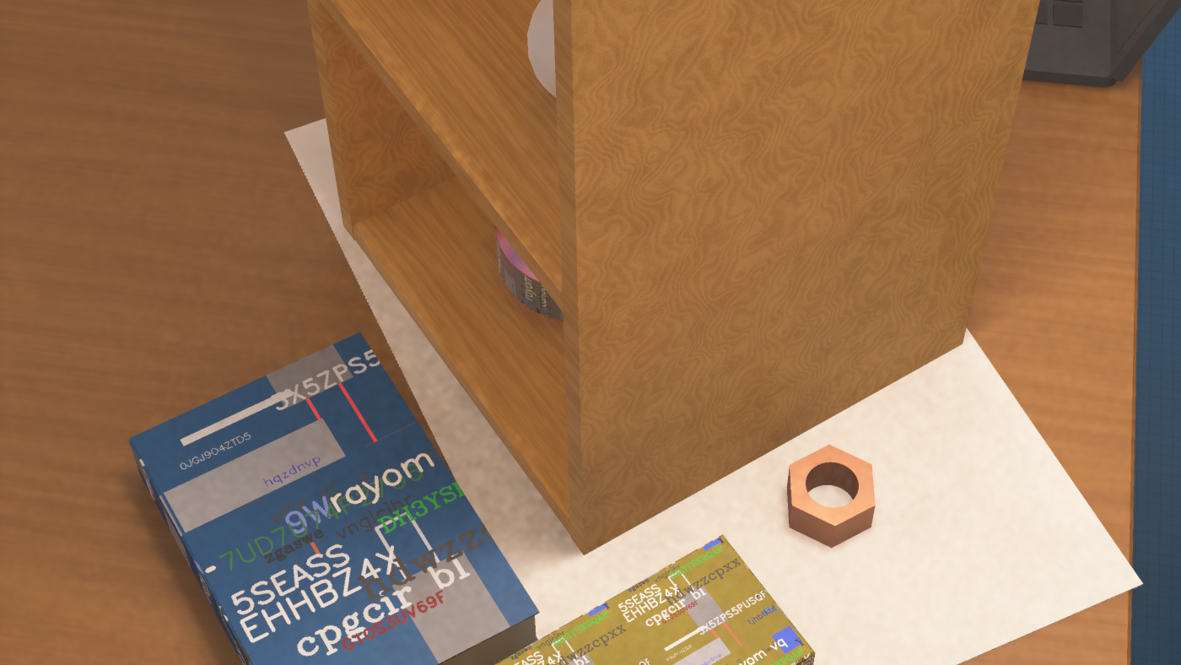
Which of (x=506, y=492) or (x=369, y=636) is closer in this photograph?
(x=369, y=636)

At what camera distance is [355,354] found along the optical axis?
103.8 cm

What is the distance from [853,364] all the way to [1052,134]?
21.8cm

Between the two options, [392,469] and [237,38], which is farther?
[237,38]

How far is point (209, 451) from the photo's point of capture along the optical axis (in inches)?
39.65

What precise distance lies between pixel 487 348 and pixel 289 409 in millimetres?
105

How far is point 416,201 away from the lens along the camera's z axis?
3.673 feet

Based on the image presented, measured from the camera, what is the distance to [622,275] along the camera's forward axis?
2.798ft

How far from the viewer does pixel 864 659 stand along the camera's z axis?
977mm

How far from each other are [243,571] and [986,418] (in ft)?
1.191

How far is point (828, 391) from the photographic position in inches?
40.61

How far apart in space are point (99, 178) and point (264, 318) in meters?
0.133

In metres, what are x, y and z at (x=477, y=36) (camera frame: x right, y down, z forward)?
(-0.049, -0.129, 0.945)

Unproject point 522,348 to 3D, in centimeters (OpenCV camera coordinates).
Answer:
(-3.3, 0.8, 106.5)

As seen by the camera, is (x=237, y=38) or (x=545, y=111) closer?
(x=545, y=111)

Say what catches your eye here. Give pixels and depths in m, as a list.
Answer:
- book (331, 523): 0.984 m

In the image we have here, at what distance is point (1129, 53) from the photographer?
3.774ft

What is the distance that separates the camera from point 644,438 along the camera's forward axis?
0.960 meters
